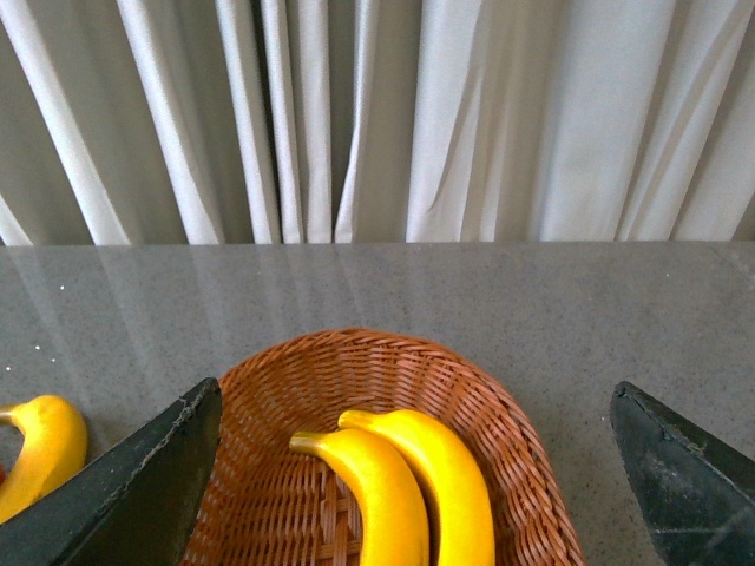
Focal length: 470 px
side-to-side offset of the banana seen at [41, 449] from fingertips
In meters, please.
0.240 left
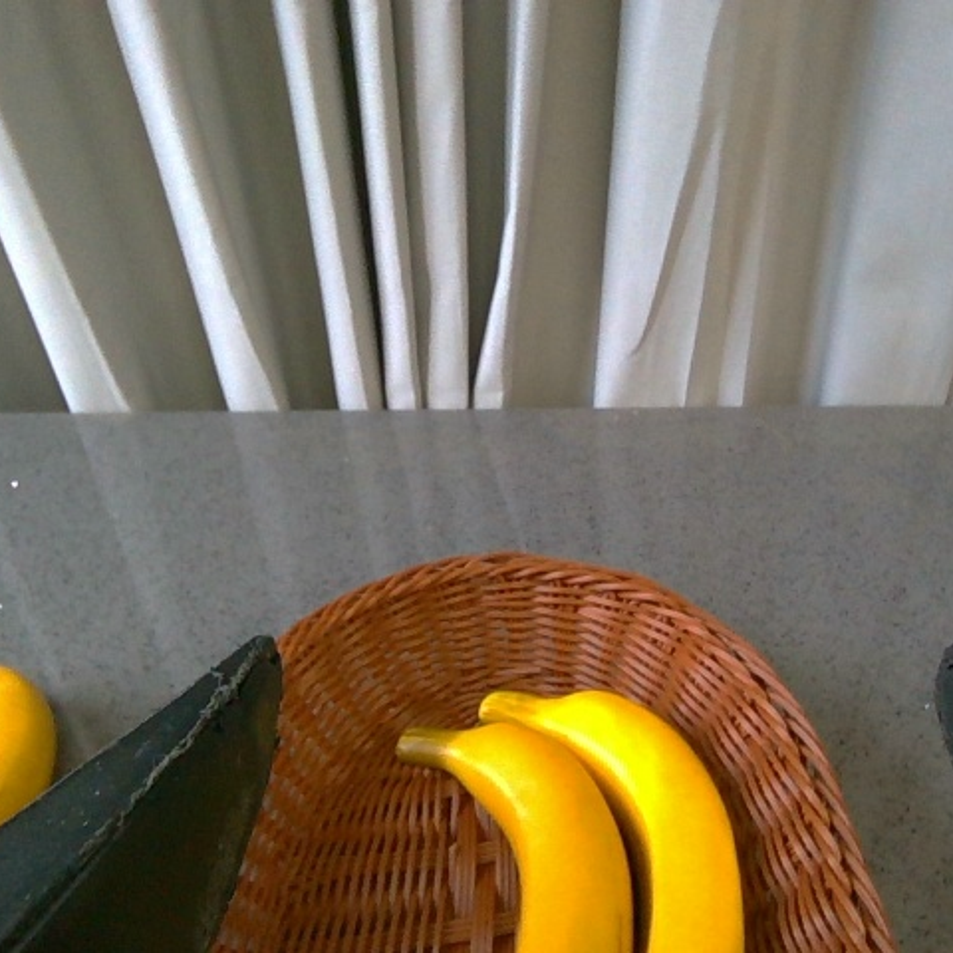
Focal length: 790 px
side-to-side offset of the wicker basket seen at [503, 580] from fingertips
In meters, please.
0.028 left
